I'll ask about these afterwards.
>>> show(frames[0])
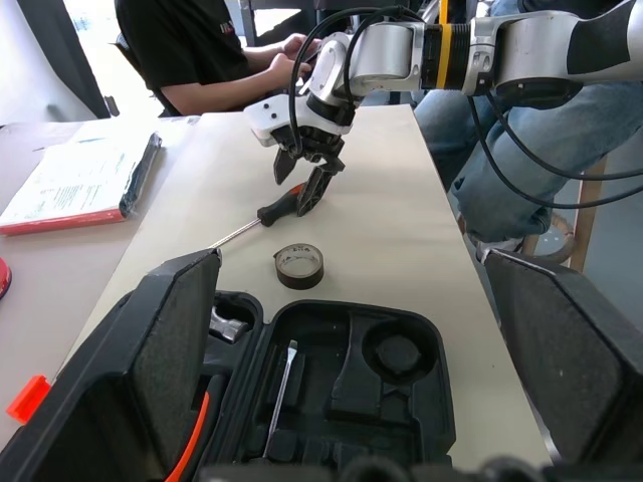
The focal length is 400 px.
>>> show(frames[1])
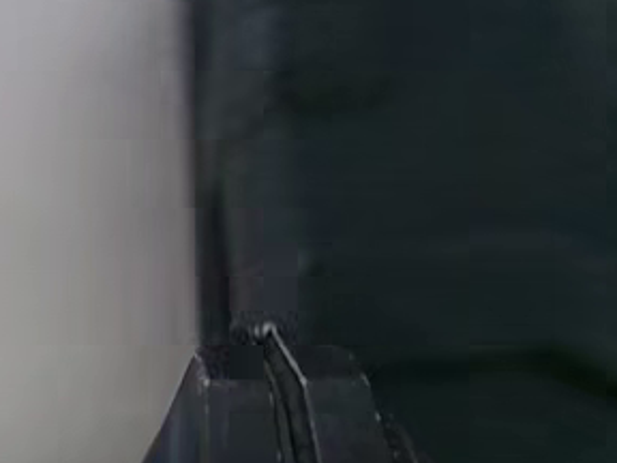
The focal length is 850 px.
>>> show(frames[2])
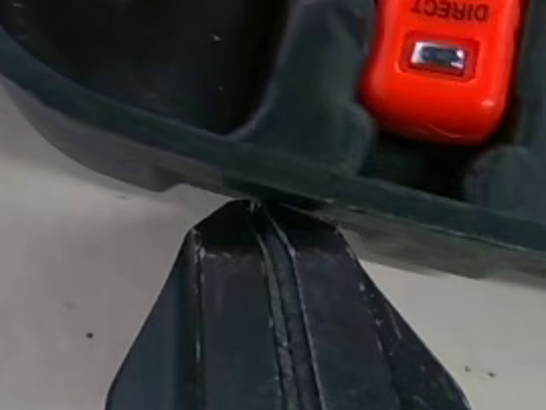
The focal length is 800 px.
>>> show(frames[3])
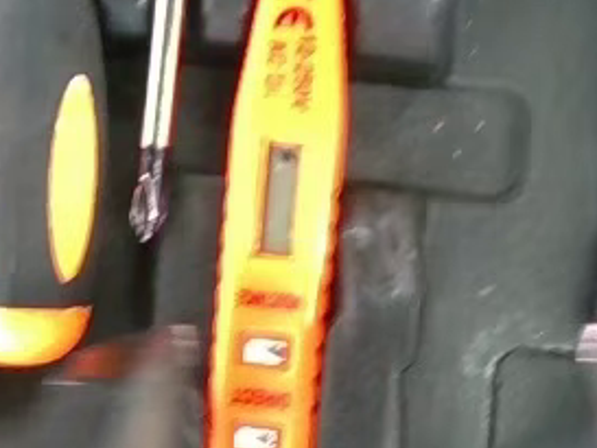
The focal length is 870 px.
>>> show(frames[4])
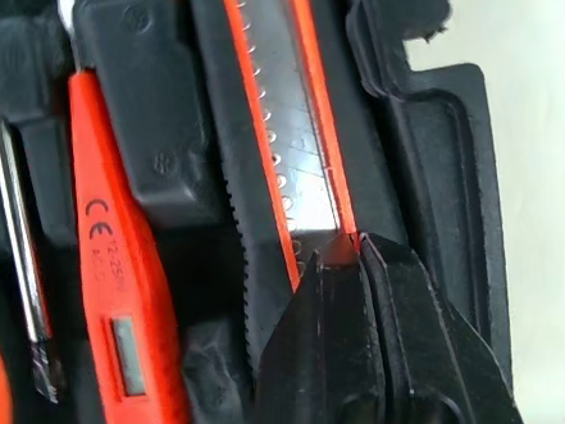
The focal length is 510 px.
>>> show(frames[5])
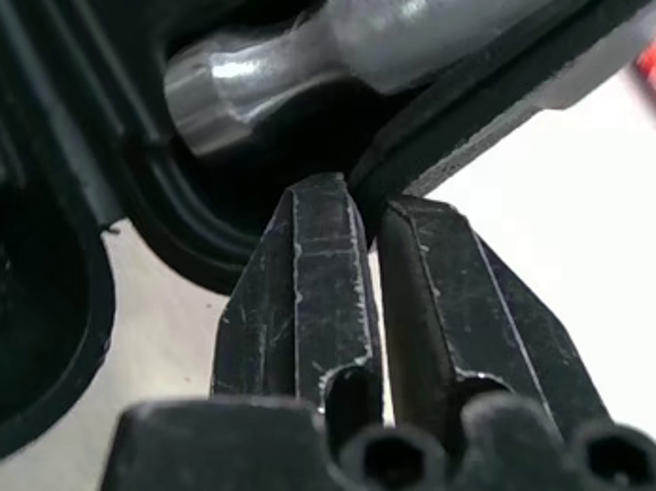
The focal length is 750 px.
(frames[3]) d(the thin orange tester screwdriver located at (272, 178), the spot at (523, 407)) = 60mm
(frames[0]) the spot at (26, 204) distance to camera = 484mm
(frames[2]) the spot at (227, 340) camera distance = 69mm
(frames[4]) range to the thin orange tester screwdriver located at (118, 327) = 97mm
